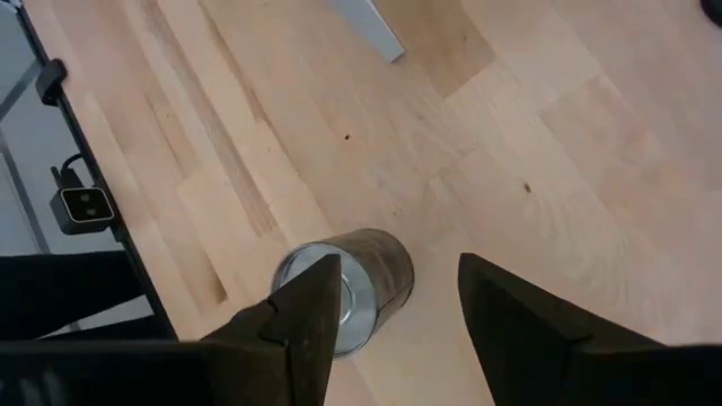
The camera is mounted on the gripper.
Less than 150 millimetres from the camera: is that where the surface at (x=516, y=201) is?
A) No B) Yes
A)
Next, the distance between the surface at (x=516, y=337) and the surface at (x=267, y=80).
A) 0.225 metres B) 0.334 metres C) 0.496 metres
B)
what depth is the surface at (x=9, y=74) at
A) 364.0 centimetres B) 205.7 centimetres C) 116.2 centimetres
B)
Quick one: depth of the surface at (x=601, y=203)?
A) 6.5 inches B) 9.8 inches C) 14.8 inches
B)
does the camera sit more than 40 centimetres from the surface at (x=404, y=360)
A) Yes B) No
B)
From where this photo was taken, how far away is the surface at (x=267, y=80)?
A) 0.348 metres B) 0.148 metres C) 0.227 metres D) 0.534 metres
A)
